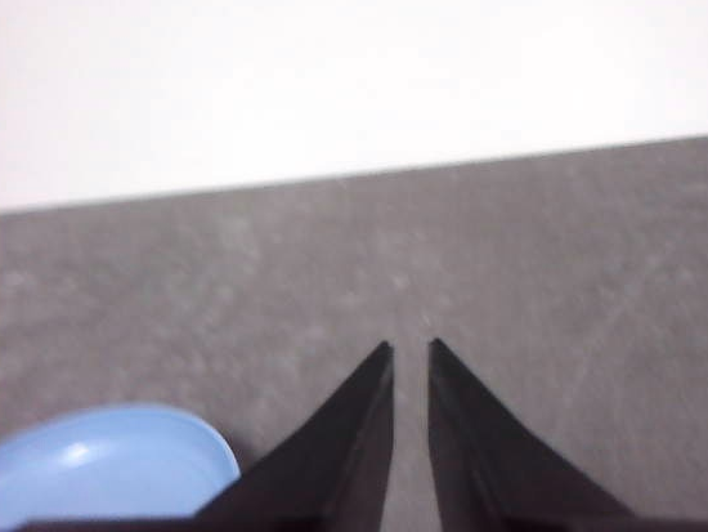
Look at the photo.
how far forward along the gripper's pointing direction is the blue plate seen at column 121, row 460 relative to the finger tips
Options: 3.3 inches | 13.2 inches | 6.6 inches | 26.4 inches

6.6 inches

Need to align with the blue plate: what's my horizontal and vertical correction?
Options: 6.7 inches right / 7.3 inches down | 6.7 inches left / 7.3 inches down | 6.7 inches left / 7.3 inches up | 6.7 inches right / 7.3 inches up

6.7 inches left / 7.3 inches down

